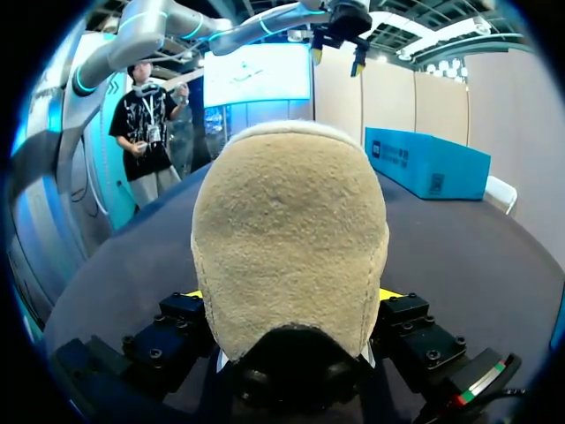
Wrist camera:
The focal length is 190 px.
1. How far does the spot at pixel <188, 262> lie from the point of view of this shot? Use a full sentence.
The distance from the camera to the spot at pixel <188, 262> is 19 cm.
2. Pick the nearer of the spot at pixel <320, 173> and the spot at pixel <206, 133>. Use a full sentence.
The spot at pixel <320, 173> and the spot at pixel <206, 133> differ in depth, and the closer of them is the spot at pixel <320, 173>.
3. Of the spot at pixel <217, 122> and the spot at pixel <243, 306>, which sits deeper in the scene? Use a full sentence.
Checking the spot at pixel <217, 122> against the spot at pixel <243, 306>, the farther from the camera turns out to be the spot at pixel <217, 122>.
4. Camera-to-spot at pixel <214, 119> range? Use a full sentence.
The distance between the lens and the spot at pixel <214, 119> is 184 cm.
